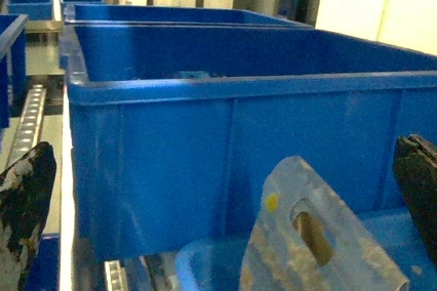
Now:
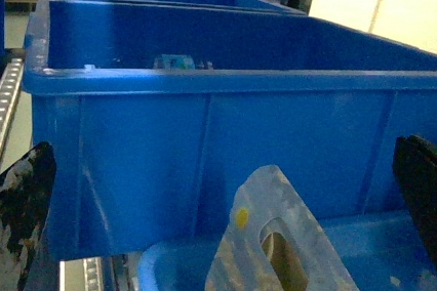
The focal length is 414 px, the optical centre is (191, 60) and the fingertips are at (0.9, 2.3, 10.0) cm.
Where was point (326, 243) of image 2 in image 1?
[348, 214]
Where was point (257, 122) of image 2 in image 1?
[277, 123]
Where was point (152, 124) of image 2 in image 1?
[183, 129]
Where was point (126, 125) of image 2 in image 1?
[161, 131]
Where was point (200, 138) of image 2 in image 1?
[226, 141]
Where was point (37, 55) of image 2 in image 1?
[75, 72]
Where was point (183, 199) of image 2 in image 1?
[213, 199]
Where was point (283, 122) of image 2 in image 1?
[301, 123]
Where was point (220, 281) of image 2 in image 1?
[254, 263]
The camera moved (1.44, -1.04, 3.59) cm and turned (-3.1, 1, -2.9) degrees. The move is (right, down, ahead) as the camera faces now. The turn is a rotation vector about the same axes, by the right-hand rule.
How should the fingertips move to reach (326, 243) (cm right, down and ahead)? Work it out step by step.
Same point in image 1: (348, 214)
Lens distortion: small
With the camera's turn undone = (348, 214) rotated by (3.1, -1, 2.9) degrees = (330, 195)
Disparity in y = 195 − 243 = -48 px
Pixels from centre = 195 − 60 = 135 px
Depth = (focal length × move down − pixels from centre × move ahead) / disparity = (414 × (-1.04) − 135 × 3.59) / (-48) = (-430.56 − 484.65) / (-48) = -915.21 / (-48) = 19.1 cm
Right of the camera ≈ 6.3 cm
Down from the camera ≈ 8.6 cm
Offset = (right, down, depth) − fingertips = (6.3, 8.6, 19.1) − (0.9, 2.3, 10.0) = (5.4, 6.3, 9.1) cm
Is that point where the fingertips would close? no
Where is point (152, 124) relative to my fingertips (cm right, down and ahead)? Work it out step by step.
Same point in image 1: (183, 129)
Lens distortion: small
With the camera's turn undone = (183, 129) rotated by (3.1, -1, 2.9) degrees = (173, 106)
Disparity in x = 173 − 152 = 21 px
Pixels from centre = 173 − 191 = -18 px
Depth = (focal length × move right − pixels from centre × move ahead) / disparity = (414 × 1.44 − (-18) × 3.59) / 21 = (596.16 − (-64.62)) / 21 = 660.78 / 21 = 31.5 cm
Right of the camera = (x − centre x) × depth / focal length = (152 − 191) × 31.5 / 414 = -3.0 cm
Down from the camera = (y − centre y) × depth / focal length = (124 − 60) × 31.5 / 414 = 4.9 cm
Offset = (right, down, depth) − fingertips = (-3.0, 4.9, 31.5) − (0.9, 2.3, 10.0) = (-3.9, 2.6, 21.5) cm
Is that point where the fingertips would close? no
